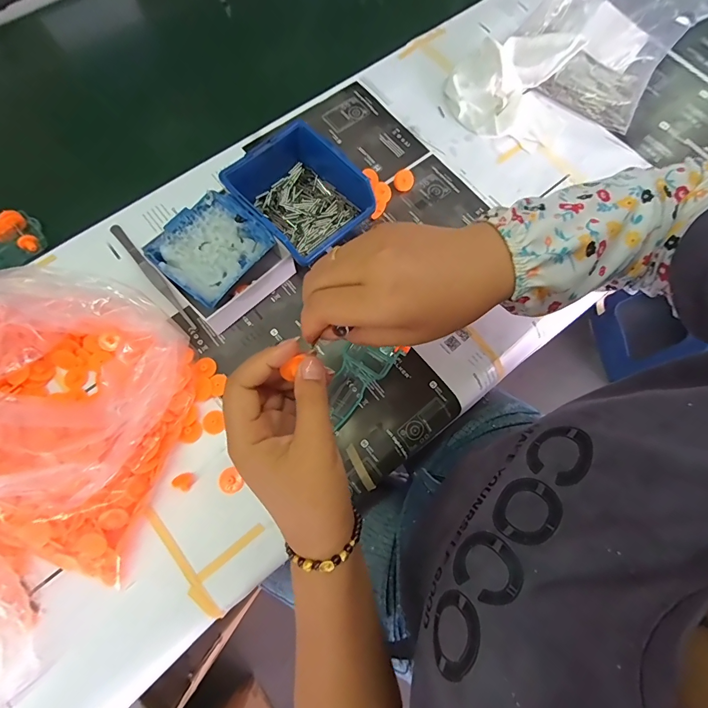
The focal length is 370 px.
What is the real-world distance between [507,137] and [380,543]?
535 mm

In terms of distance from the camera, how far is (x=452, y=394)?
38.1 centimetres

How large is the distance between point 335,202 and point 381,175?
0.276ft

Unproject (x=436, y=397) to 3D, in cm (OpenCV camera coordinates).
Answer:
(8.3, 4.3, 37.8)

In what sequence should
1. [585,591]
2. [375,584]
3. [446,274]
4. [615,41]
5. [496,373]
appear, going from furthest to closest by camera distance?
1. [615,41]
2. [375,584]
3. [496,373]
4. [446,274]
5. [585,591]

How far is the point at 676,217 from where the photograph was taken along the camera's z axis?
0.262m

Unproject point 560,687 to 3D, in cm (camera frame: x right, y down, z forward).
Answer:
(8.6, 13.8, 15.6)

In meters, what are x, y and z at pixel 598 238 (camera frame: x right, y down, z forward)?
(0.156, -0.074, 0.239)

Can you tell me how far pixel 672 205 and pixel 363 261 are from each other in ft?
0.764

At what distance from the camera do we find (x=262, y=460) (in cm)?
21.9

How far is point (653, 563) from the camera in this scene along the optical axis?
0.156 metres

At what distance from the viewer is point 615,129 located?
487 mm

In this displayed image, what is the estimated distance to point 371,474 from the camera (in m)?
0.357

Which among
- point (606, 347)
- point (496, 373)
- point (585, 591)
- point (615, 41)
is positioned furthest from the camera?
point (606, 347)

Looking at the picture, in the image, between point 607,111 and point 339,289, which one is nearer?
point 339,289

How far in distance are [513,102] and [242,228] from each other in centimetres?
37.4

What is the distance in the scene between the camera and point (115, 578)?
312mm

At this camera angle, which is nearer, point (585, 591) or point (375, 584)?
point (585, 591)

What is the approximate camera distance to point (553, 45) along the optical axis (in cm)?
47.1

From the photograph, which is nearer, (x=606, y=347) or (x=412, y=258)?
(x=412, y=258)

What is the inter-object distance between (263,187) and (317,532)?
1.234 ft

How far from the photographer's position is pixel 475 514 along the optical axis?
0.242 meters

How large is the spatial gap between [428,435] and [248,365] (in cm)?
21.9
